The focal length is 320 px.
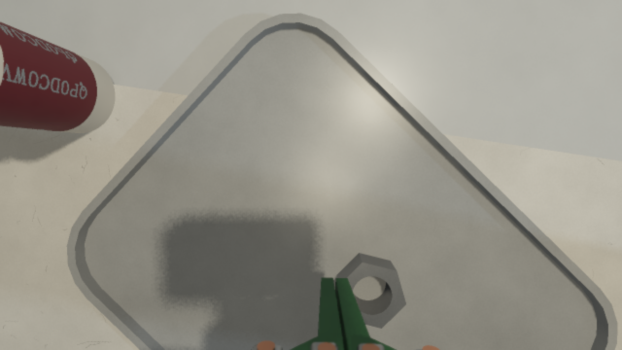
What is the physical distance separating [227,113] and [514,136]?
16.4 centimetres

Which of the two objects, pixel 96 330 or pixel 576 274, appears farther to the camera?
pixel 96 330

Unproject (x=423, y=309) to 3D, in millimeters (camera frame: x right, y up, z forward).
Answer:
(65, -78, 184)

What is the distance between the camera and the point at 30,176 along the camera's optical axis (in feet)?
0.632

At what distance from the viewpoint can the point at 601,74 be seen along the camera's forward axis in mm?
178

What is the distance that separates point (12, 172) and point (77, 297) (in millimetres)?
85

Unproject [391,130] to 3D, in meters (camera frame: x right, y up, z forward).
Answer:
(0.045, 0.025, 0.179)

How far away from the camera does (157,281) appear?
0.622 ft

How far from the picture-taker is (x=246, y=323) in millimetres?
189

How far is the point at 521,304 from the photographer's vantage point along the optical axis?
0.181 metres

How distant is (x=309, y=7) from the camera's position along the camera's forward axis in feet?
0.599

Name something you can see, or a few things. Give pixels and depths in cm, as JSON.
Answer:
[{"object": "nut", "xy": [389, 297], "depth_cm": 17.2}, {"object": "tray", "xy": [305, 204], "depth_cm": 18.3}]

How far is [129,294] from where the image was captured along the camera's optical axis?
191 millimetres

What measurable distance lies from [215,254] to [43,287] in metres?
0.112

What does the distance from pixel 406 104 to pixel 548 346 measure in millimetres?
160

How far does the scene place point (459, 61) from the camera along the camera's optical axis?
18.1cm
